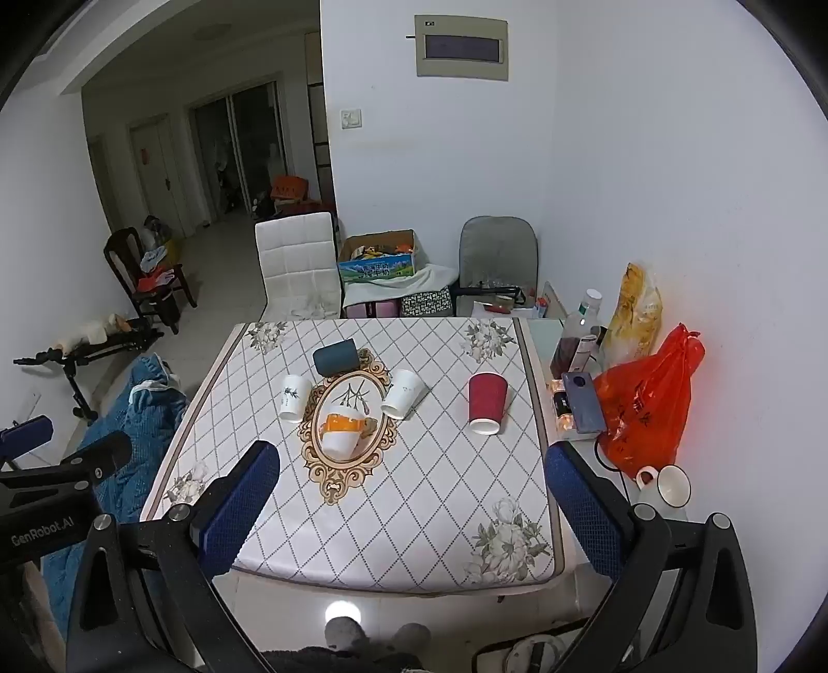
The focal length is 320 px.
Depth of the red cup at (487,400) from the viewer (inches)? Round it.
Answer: 25
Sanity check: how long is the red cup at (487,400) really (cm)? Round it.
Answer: 13
